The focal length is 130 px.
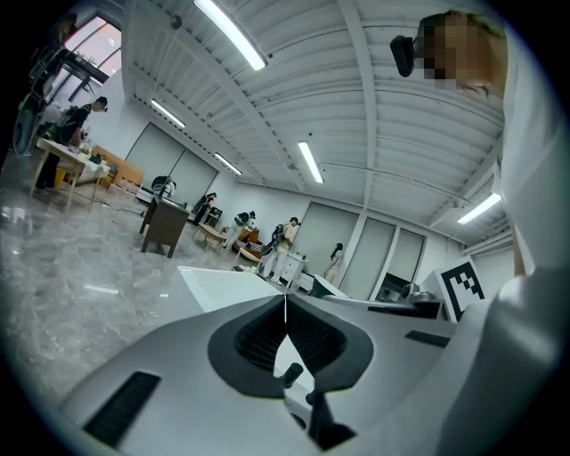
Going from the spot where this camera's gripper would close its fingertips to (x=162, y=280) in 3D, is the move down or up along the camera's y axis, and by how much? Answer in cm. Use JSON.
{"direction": "down", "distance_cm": 53.1}

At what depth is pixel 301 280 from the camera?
3.629 meters

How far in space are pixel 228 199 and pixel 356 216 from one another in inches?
185.03

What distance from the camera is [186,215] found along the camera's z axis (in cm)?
169.8

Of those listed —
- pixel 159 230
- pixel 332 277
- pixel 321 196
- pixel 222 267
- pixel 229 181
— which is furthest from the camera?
pixel 229 181

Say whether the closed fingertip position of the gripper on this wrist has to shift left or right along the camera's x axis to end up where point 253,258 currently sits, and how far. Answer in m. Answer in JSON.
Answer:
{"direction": "left", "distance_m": 0.364}

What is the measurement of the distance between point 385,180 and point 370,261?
1.998m

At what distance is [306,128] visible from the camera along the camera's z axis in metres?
2.065

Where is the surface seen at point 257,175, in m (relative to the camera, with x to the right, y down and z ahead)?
(-0.997, -2.047, 4.816)

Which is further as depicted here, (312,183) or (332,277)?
(312,183)

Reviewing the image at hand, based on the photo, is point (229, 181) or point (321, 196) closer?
point (321, 196)

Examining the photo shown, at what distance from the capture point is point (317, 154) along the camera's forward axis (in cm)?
262.6

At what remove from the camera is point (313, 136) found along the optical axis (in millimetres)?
2190

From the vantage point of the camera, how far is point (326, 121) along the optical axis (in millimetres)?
1747

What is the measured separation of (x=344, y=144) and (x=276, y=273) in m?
3.120

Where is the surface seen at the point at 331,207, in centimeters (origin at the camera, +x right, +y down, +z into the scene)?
(145.0, -65.0, 395.3)

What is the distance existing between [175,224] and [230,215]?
13.079 feet

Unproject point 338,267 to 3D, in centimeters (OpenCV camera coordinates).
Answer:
(142.8, 101.0, 330.7)

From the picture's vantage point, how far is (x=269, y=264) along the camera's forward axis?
10.406 ft

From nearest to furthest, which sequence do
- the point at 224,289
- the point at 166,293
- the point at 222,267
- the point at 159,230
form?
the point at 224,289
the point at 166,293
the point at 159,230
the point at 222,267

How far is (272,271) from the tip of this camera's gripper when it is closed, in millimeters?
3392

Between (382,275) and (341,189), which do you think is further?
(341,189)

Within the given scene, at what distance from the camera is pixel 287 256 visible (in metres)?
3.482

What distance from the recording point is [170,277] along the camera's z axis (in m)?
1.299

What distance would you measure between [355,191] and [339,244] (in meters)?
1.465

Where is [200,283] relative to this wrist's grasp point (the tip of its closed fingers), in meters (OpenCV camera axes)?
(-0.473, 0.251, 0.541)

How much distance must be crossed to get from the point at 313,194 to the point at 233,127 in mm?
2903
